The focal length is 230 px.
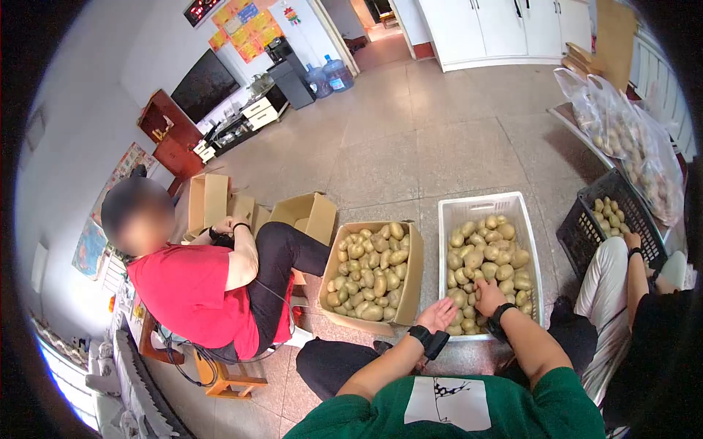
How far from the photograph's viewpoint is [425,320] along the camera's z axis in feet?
1.628

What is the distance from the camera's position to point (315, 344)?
497 millimetres

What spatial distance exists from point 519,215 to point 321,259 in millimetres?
809

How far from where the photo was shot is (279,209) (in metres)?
1.278

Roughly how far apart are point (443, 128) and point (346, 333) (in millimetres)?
1438

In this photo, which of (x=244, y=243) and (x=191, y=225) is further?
(x=191, y=225)

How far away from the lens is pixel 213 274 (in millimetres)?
518

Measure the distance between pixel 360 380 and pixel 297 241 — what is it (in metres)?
0.561

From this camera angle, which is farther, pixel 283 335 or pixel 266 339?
pixel 283 335

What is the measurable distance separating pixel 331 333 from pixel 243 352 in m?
0.443

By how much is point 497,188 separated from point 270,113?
296.0cm

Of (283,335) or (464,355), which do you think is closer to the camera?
(464,355)

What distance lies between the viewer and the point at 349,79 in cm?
262.6

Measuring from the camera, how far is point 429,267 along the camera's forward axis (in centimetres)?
92.6

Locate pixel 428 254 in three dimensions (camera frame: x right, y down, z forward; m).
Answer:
(0.306, 0.179, 0.955)

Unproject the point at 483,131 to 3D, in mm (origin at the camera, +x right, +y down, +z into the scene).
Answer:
(832, -555, 1285)

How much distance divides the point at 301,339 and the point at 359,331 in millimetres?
258

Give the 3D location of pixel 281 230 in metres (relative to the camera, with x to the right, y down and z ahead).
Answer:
(-0.275, 0.062, 0.769)

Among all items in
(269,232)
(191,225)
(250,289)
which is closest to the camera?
(250,289)

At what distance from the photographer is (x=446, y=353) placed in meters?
0.690

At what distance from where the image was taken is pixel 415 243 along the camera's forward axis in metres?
0.832

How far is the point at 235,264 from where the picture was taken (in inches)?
22.87

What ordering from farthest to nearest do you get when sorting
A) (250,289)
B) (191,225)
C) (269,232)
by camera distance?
(191,225) > (269,232) > (250,289)
